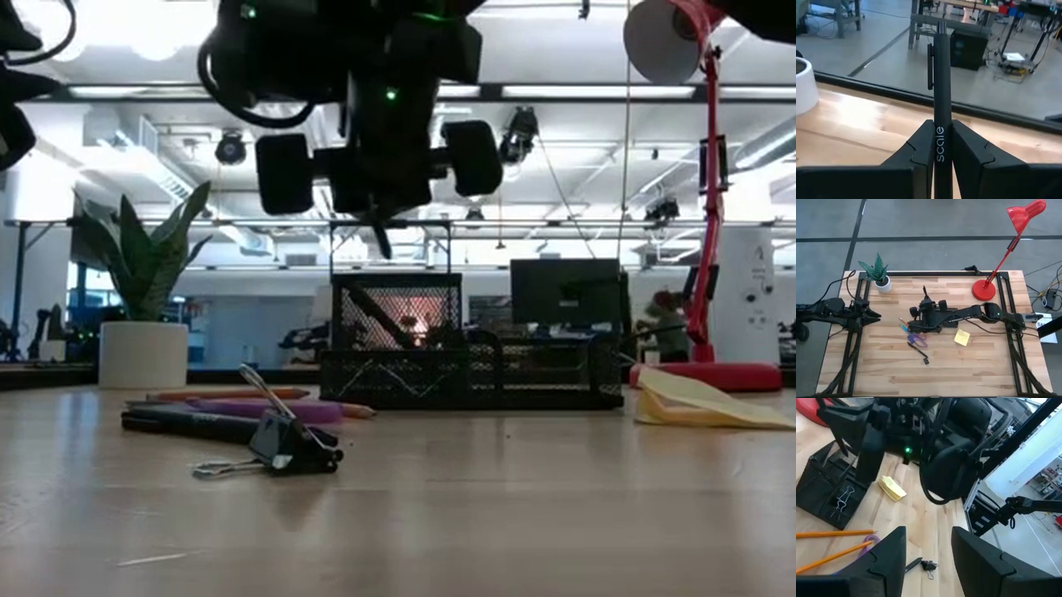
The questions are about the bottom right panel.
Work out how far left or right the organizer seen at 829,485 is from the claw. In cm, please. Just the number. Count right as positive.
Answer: -16.0
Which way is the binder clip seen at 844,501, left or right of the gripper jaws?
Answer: left
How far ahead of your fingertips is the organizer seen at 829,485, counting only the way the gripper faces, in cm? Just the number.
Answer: 25.2
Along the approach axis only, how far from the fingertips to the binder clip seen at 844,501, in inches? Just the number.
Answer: 9.9
